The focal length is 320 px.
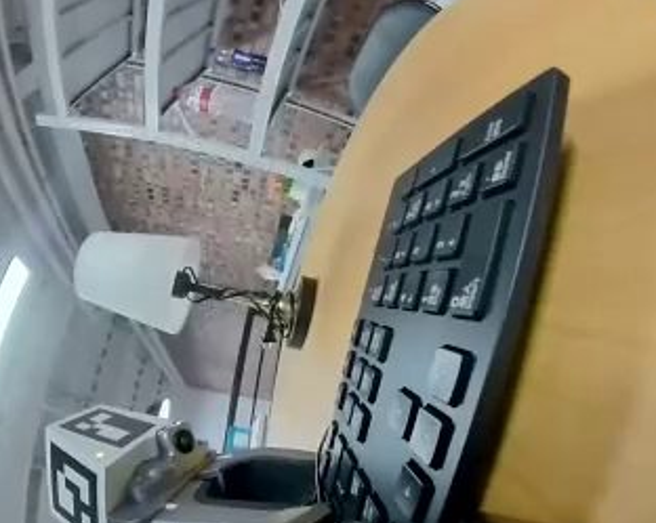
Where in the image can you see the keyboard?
[444, 282]

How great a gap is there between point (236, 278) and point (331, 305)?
9.788 feet

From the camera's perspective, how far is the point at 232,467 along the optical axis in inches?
8.27

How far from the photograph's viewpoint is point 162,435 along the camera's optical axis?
20.5cm

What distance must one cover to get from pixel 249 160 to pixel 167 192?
1.44m

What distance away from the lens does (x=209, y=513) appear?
0.494 feet

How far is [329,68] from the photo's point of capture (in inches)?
63.22

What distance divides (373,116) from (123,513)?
55.5 centimetres

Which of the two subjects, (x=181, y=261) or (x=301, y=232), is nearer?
(x=181, y=261)

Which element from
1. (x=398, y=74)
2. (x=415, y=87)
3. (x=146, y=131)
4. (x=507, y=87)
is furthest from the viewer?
(x=146, y=131)

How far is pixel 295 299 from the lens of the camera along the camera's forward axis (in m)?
0.53

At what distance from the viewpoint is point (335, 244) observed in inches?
18.91

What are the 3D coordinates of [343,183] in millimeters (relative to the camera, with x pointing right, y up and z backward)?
(26, 137, -582)

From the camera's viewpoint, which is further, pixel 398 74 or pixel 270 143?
pixel 270 143

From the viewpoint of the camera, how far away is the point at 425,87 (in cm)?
30.1

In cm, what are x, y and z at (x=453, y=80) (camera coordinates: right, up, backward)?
(9.0, 14.8, -23.8)

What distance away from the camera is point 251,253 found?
2.89 m

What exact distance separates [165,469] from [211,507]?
0.05 m
